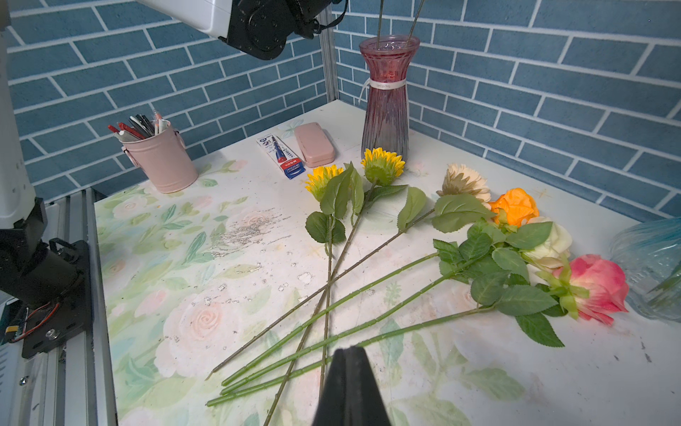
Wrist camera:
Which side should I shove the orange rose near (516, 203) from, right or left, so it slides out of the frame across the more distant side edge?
right
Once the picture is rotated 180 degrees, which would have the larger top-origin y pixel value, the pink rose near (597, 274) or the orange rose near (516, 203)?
the orange rose
